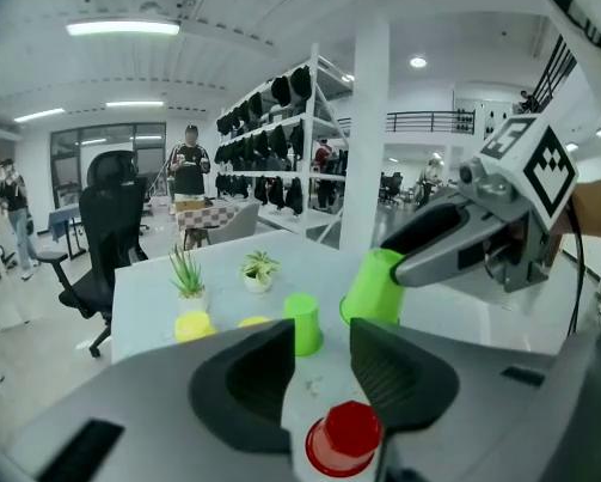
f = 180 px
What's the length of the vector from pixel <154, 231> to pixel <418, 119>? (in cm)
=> Roughly 826.3 cm.
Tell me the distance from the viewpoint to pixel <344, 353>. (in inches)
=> Around 9.9 in.
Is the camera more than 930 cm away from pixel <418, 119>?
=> Nope.
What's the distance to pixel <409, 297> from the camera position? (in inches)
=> That's 14.8 in.
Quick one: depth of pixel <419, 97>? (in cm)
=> The depth is 430.4 cm.
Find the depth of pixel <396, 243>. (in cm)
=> Pixel <396, 243> sits about 19.0 cm away.
